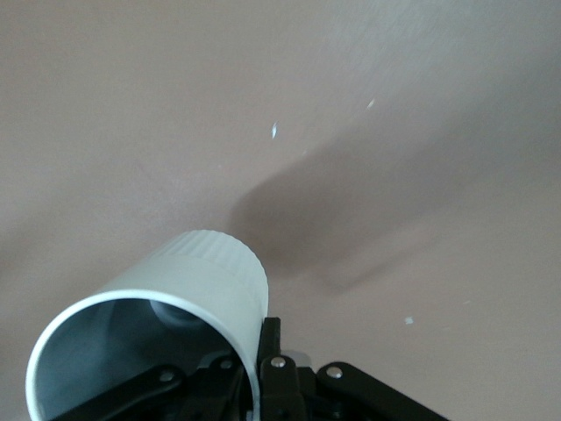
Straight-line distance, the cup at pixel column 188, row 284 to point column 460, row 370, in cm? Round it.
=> Looks like 25 cm.
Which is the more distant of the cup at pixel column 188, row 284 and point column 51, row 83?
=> That would be point column 51, row 83.
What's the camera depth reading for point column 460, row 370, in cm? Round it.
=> Roughly 27 cm.
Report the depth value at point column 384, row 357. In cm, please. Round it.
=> Maybe 27 cm.
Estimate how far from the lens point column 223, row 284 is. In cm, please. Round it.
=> 13 cm from the camera.
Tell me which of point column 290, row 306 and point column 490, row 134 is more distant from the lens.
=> Point column 290, row 306 is farther.
